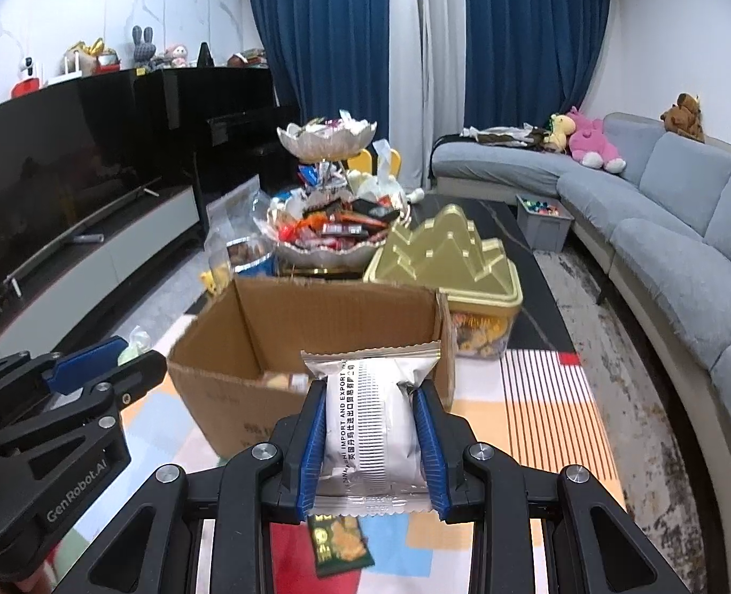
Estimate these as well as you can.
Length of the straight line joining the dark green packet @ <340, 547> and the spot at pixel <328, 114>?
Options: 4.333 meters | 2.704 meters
2.704 meters
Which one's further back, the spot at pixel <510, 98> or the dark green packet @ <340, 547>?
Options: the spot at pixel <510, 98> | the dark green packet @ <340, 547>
the spot at pixel <510, 98>
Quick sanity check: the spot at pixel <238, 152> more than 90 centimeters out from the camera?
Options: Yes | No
Yes
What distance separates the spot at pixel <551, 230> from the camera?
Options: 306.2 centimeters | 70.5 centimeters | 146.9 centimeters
146.9 centimeters
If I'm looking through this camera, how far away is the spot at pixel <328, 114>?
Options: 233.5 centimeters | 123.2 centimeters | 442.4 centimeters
233.5 centimeters
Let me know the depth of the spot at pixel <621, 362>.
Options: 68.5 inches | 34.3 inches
34.3 inches
